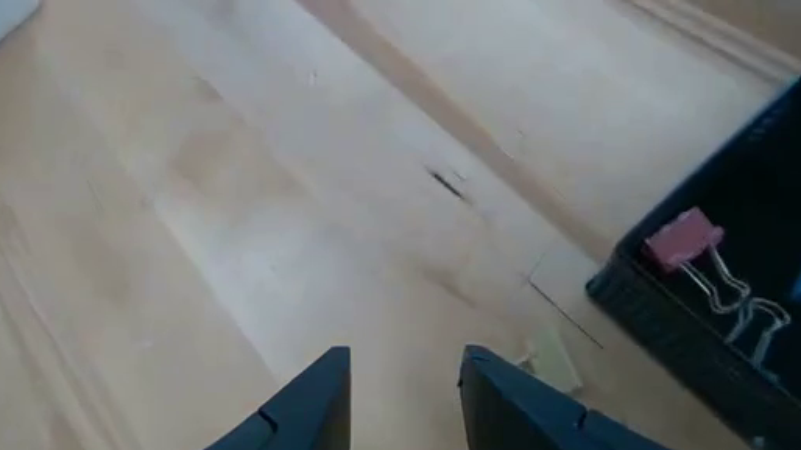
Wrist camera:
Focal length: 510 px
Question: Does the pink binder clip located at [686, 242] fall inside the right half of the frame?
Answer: yes

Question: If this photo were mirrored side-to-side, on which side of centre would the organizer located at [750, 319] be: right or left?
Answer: left

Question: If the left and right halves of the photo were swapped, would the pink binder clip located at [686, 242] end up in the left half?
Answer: yes

